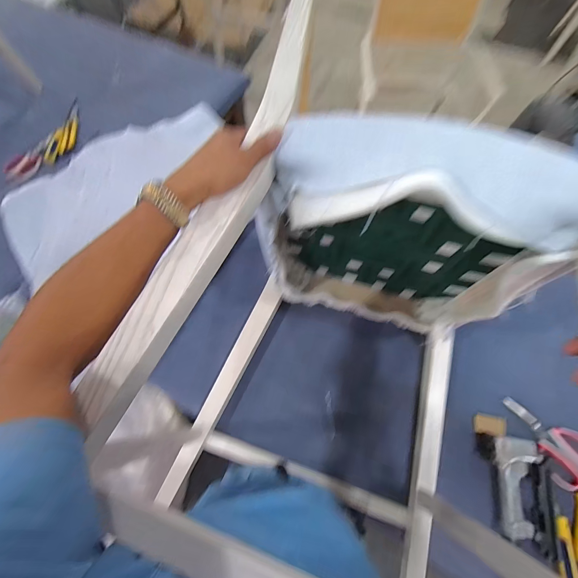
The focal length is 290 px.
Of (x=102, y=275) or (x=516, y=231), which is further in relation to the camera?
(x=516, y=231)

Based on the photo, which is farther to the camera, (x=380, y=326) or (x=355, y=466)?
(x=380, y=326)

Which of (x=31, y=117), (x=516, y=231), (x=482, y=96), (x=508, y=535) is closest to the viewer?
(x=516, y=231)

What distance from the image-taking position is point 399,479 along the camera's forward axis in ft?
1.951

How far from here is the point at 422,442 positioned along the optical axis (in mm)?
595

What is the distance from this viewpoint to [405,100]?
68.95 inches

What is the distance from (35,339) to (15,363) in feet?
0.075

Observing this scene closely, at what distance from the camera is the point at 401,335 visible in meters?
0.694

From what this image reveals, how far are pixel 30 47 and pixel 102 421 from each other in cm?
151.6

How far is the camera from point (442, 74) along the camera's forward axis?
1.617 m

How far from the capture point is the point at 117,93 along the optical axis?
962 mm

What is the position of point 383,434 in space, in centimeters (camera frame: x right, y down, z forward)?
(20.6, 31.6, 62.2)

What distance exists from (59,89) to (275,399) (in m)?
1.385

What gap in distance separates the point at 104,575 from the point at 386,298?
66.7 cm

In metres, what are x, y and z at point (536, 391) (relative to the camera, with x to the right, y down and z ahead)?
(0.562, 0.233, 0.650)

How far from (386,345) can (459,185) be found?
0.470 m

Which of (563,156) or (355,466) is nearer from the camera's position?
(563,156)

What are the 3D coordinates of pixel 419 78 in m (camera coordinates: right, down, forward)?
(0.756, -1.214, 1.653)

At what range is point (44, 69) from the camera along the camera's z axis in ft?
3.461

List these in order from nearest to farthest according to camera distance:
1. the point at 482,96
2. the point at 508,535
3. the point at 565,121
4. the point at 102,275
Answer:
the point at 102,275
the point at 508,535
the point at 565,121
the point at 482,96

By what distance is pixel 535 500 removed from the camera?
0.573 m

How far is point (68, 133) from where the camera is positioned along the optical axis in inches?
35.97

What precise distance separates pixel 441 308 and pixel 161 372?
2.147ft
